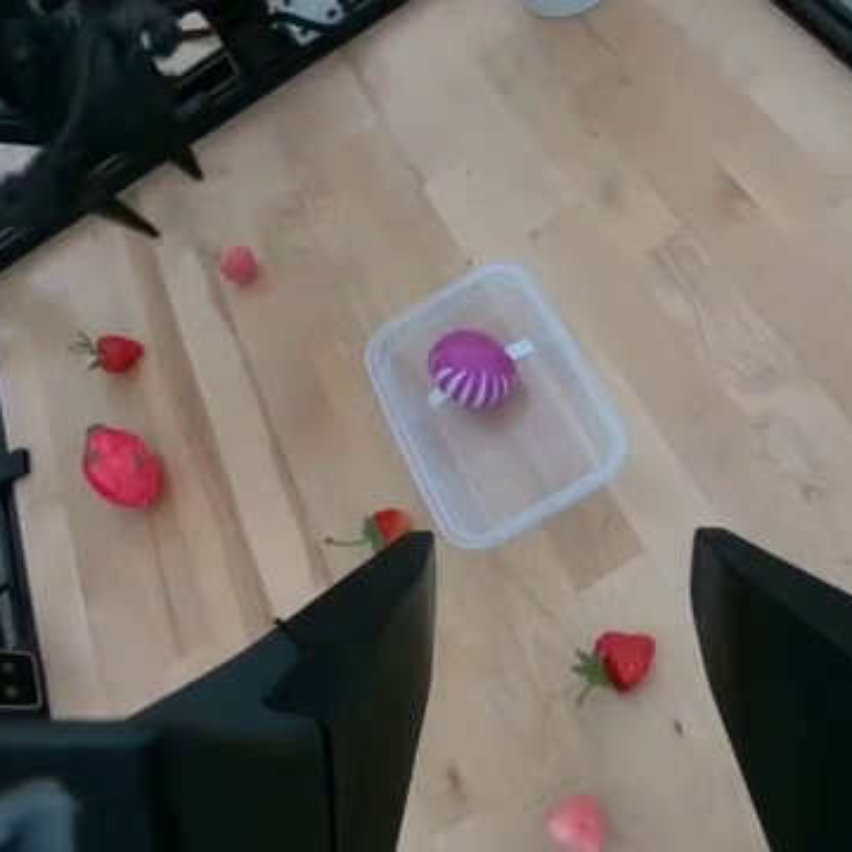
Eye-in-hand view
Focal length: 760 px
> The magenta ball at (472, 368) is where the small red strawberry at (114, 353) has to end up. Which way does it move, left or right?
right
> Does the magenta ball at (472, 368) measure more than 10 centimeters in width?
no
